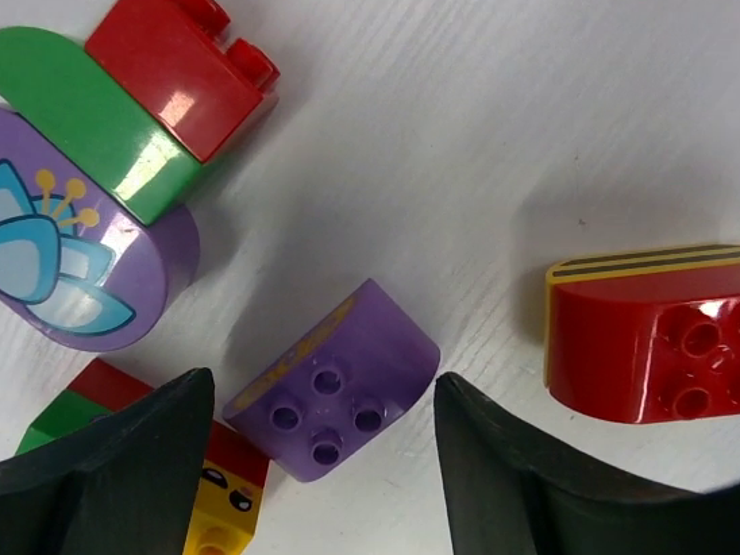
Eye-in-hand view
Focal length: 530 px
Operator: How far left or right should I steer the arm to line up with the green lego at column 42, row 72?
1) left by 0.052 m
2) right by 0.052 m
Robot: 1)
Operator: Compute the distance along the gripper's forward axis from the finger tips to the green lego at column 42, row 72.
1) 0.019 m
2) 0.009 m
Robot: 1)
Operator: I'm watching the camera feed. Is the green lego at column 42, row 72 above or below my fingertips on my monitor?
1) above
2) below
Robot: 1)
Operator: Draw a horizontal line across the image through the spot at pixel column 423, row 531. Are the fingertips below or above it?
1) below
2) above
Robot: 2)
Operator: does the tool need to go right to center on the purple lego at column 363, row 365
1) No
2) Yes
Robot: 2)
